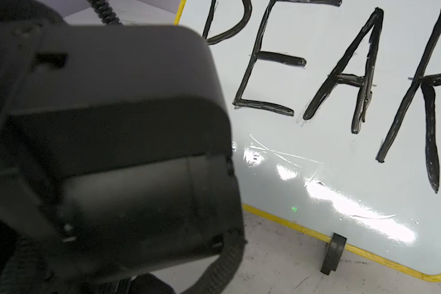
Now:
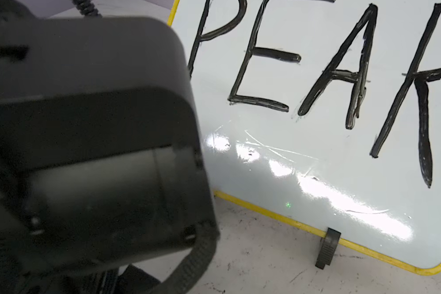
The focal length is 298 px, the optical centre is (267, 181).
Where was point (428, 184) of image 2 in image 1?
[435, 189]
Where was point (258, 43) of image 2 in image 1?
[263, 48]
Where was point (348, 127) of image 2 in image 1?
[354, 131]
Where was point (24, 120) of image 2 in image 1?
moved
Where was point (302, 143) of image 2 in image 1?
[308, 148]
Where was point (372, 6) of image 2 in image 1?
[378, 10]
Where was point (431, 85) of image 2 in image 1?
[437, 89]
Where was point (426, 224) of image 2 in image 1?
[433, 229]
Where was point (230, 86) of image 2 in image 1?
[235, 90]
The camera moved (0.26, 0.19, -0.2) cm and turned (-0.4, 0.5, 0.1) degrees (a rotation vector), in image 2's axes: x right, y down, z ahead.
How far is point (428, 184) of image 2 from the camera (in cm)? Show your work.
Same point in image 1: (435, 189)
Lens distortion: small
With the camera's turn undone = (435, 189) rotated by (0.4, -0.5, -0.1) degrees = (432, 187)
Disparity in x = 432 - 428 = 4 px, too small to triangulate
Estimated depth ~ 27.9 cm
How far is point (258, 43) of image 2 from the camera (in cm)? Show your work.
Same point in image 1: (263, 48)
Lens distortion: small, but non-square pixels can throw off triangulation
Estimated depth ~ 32.0 cm
